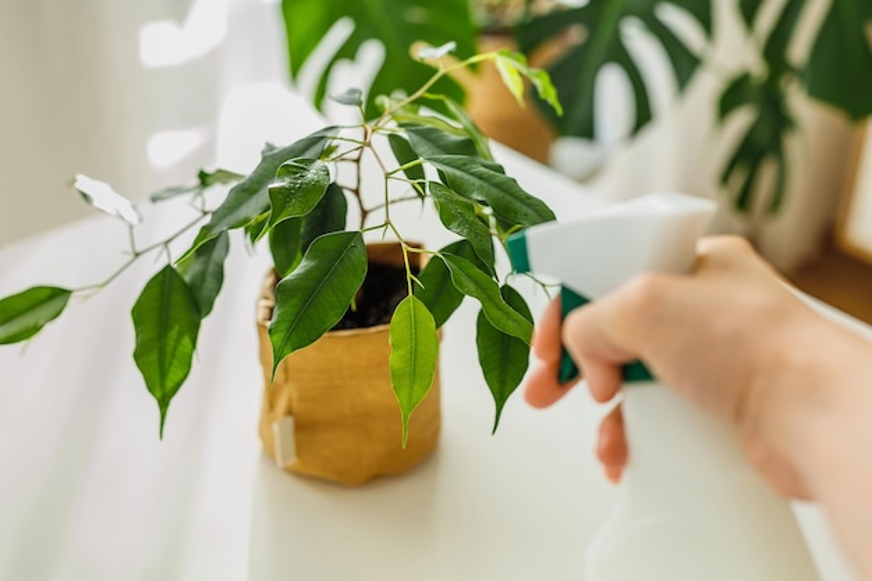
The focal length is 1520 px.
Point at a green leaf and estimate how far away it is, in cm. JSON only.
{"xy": [165, 335], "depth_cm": 72.4}
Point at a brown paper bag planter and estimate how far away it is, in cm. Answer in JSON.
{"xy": [341, 400], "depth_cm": 81.3}
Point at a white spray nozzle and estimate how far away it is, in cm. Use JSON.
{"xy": [616, 243], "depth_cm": 76.1}
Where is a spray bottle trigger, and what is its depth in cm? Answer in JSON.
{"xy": [564, 354], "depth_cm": 81.6}
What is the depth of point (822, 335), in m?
0.736
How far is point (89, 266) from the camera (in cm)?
94.9
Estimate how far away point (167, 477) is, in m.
0.853
